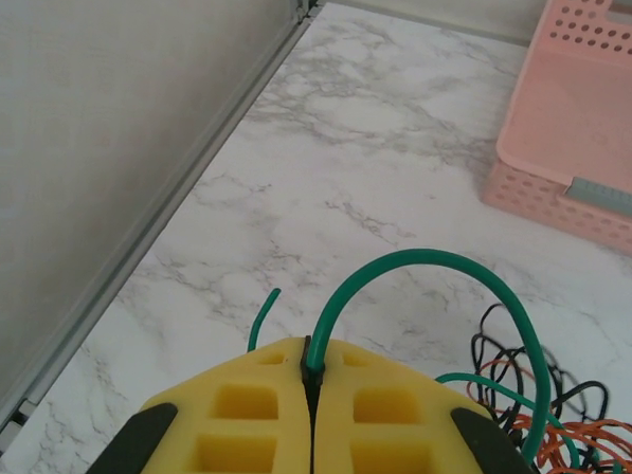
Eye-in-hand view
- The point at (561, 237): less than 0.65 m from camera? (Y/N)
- Y
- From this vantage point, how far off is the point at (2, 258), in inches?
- Estimated at 13.0 in.
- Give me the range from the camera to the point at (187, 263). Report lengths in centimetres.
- Depth: 40.5 cm.
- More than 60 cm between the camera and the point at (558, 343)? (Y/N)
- N
